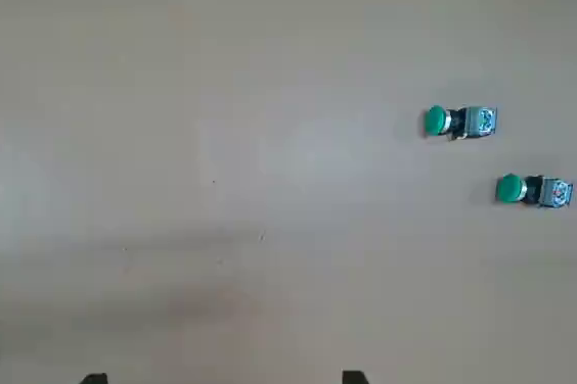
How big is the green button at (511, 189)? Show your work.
True size ~ 3.7 cm
Edges: (511, 174), (511, 201)
Apparent size = 201 - 174 = 27 px
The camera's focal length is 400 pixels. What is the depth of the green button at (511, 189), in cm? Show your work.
Depth = focal length * true size / apparent size = 400 * 3.7 / 27 = 54.8 cm
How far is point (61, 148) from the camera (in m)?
0.544
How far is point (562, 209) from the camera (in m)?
0.535
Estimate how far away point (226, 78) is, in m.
0.527
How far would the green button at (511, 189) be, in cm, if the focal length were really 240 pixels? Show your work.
Depth = focal length * true size / apparent size = 240 * 3.7 / 27 = 32.9 cm
